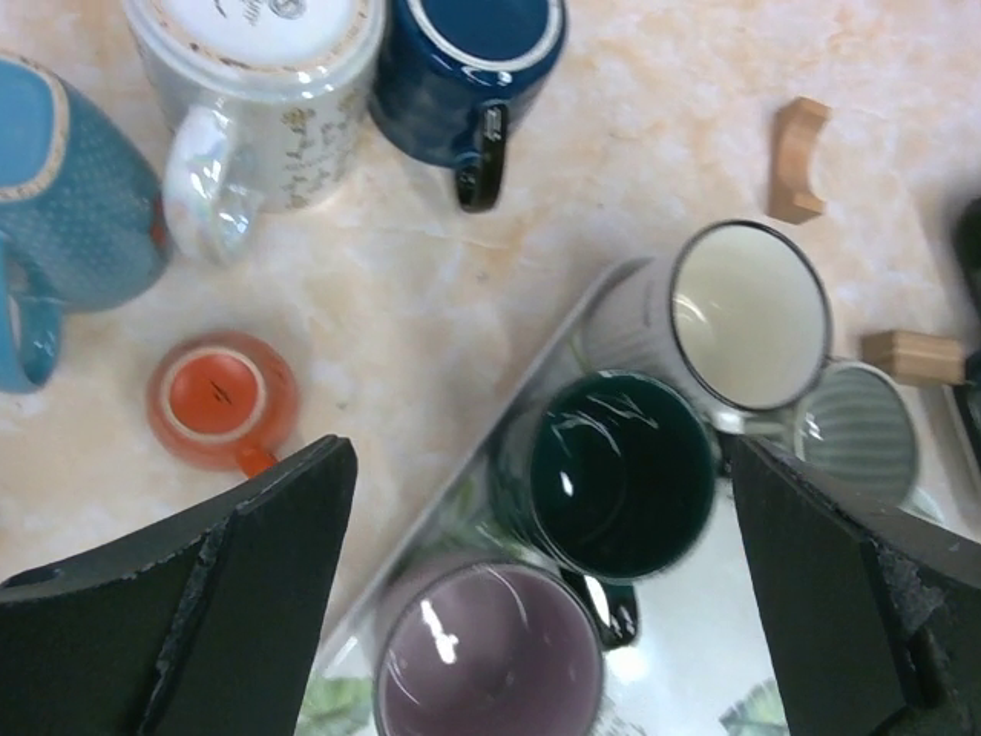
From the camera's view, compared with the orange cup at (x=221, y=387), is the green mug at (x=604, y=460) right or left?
right

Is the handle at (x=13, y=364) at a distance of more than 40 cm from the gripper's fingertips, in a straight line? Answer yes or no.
no

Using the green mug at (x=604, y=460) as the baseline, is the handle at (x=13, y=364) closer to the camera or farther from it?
closer

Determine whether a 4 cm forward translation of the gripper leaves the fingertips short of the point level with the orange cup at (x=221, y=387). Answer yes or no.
yes

